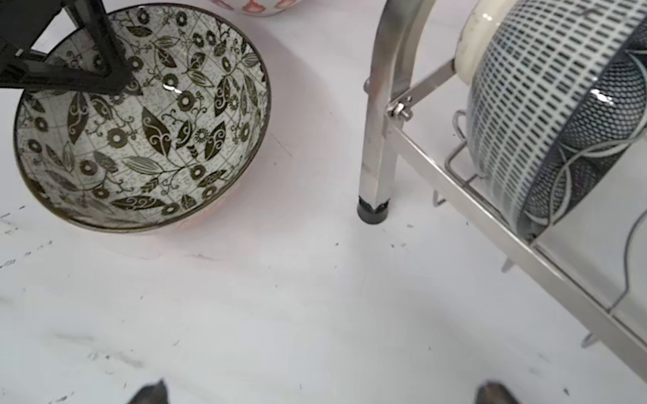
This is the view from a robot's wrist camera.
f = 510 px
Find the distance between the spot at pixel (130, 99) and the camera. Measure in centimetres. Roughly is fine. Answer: 28cm.
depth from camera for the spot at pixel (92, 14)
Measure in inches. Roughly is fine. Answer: Approximately 9in.
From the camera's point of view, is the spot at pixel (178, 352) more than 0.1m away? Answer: Yes
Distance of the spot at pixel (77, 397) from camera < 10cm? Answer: No
